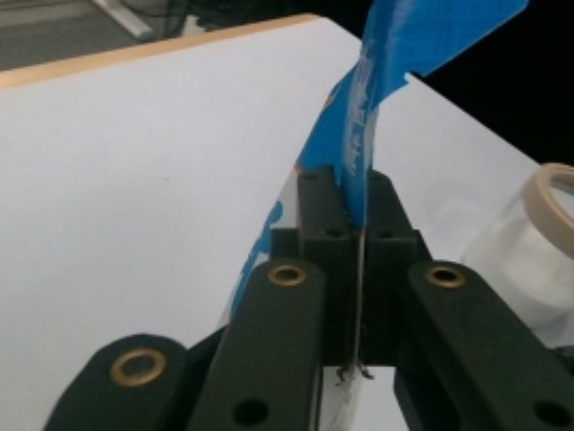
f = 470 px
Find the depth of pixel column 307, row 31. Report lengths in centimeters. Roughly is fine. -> I'd say 55 centimeters.
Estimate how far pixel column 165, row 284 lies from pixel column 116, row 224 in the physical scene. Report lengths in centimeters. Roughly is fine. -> About 5 centimeters, straight-line.
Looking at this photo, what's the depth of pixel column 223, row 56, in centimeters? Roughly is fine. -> 46 centimeters, roughly.
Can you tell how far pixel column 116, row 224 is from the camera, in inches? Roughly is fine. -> It's about 11 inches away.
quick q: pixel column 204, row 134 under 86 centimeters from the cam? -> Yes
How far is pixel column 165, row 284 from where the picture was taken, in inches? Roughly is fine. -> It's 11 inches away.
